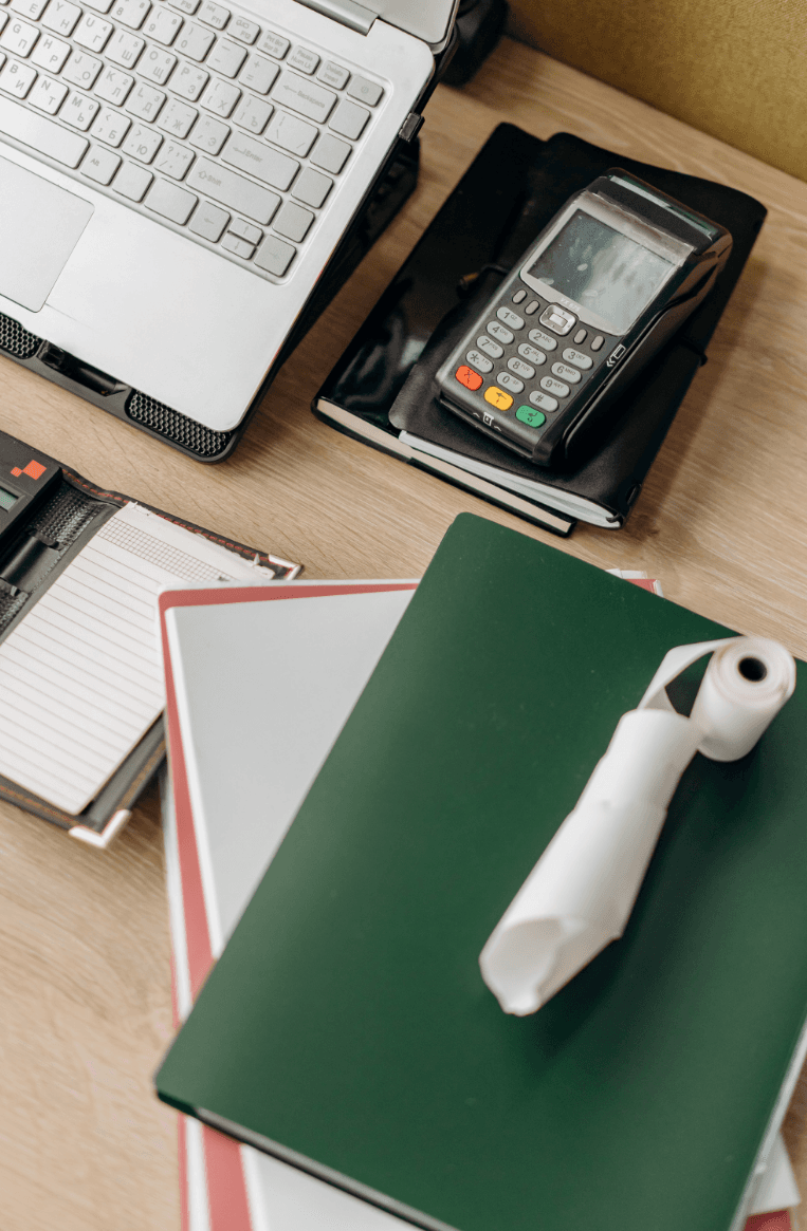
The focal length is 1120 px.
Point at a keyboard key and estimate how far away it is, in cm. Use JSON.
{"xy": [233, 191], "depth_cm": 53.7}
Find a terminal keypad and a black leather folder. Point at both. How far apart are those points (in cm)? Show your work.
Terminal keypad: pixel (528, 364), depth ≈ 53.3 cm
Black leather folder: pixel (469, 280), depth ≈ 58.0 cm
Difference across the image ≈ 6.0 cm
Depth difference = 58.0 − 53.3 = 4.7 cm
Distance = √(difference across the image² + depth difference²) = √(6.0² + 4.7²) = 7.6 cm
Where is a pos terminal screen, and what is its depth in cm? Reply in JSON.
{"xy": [602, 269], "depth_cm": 53.8}
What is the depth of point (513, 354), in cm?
53.6
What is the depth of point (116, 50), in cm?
54.3
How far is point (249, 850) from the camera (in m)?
0.441
